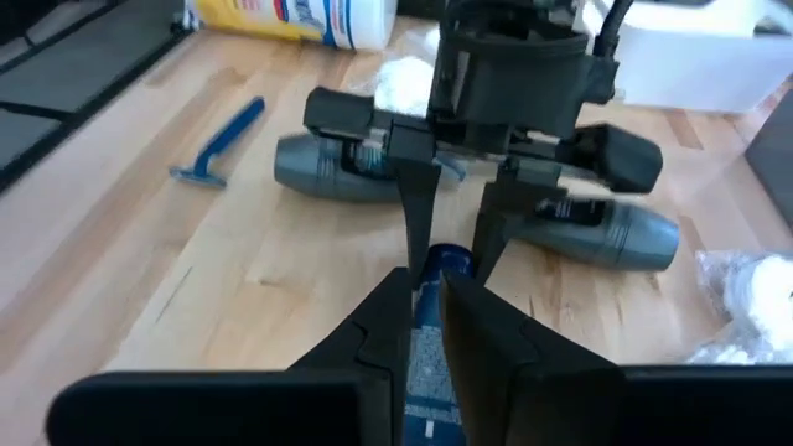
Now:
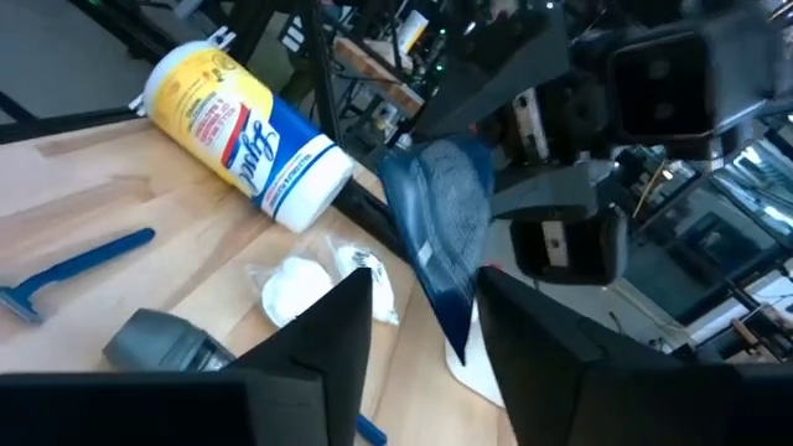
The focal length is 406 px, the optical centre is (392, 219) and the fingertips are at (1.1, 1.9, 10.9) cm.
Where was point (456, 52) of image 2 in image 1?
out of view
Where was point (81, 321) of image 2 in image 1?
[251, 174]
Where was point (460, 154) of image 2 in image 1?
out of view
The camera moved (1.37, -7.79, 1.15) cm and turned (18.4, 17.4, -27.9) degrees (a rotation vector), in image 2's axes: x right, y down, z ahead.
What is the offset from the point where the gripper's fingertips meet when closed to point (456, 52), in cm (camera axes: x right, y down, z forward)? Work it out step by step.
In image 1: out of view, so can't triangulate
Depth ~ 19.4 cm
Right of the camera = (x - centre x) * depth / focal length = (456 - 392) * 19.4 / 406 = 3.1 cm
Down from the camera = (y - centre y) * depth / focal length = (52 - 219) * 19.4 / 406 = -8.0 cm
Offset = (right, down, depth) - fingertips = (3.1, -8.0, 19.4) - (1.1, 1.9, 10.9) = (2.0, -9.9, 8.5) cm
Is that point where the fingertips would close? no
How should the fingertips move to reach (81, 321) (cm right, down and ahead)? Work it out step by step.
In image 1: (251, 174)
Lens distortion: small
Without the rotation = (251, 174) rotated by (-18.4, -17.4, 27.9) degrees = (111, 201)
Parallax in y = 201 - 321 = -120 px
Pixels from centre = 201 - 219 = -18 px
Depth = (focal length * move down - pixels from centre * move ahead) / parallax = (406 * (-7.79) - (-18) * 1.15) / (-120) = (-3162.74 - (-20.7)) / (-120) = -3142.04 / (-120) = 26.2 cm
Right of the camera ~ -20.4 cm
Down from the camera ~ 6.7 cm
Offset = (right, down, depth) - fingertips = (-20.4, 6.7, 26.2) - (1.1, 1.9, 10.9) = (-21.5, 4.8, 15.3) cm
Is that point where the fingertips would close? no
